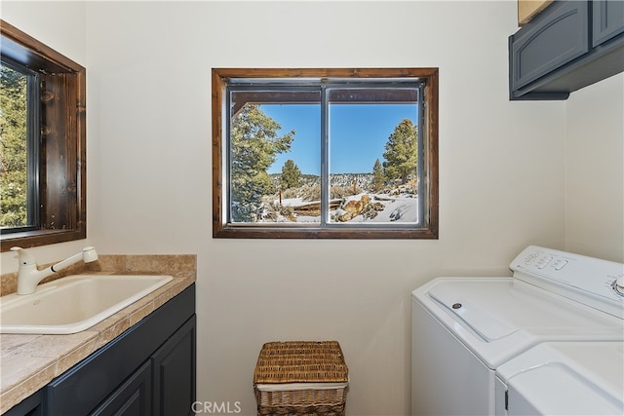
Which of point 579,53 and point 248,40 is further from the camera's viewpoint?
point 248,40

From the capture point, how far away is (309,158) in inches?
80.8

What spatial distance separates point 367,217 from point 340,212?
0.17 m

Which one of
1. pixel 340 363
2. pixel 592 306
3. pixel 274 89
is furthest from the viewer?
pixel 274 89

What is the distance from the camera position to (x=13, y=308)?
130cm

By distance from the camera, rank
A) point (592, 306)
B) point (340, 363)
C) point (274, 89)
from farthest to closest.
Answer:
point (274, 89) → point (340, 363) → point (592, 306)

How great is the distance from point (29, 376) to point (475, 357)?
1.30 metres

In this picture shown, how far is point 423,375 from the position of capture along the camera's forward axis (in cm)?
163

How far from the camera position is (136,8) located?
188 cm

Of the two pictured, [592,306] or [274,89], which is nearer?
[592,306]

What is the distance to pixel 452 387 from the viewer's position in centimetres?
127

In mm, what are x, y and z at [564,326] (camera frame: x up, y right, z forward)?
(-417, 885, 1121)

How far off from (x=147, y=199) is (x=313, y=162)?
1.03 meters

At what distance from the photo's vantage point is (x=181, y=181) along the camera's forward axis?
6.23 feet

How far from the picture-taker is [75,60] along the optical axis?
1807 millimetres

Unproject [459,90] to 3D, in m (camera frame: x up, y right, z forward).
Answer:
(0.69, 0.87, 1.88)

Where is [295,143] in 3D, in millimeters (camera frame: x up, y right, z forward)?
(415, -104, 2061)

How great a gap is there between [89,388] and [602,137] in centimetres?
249

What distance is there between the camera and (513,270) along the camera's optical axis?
1.82 metres

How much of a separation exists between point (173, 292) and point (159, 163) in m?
0.78

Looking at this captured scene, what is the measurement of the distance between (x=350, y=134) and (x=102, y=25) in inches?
63.4

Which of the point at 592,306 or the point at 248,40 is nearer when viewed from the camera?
the point at 592,306

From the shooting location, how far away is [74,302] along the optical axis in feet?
5.35
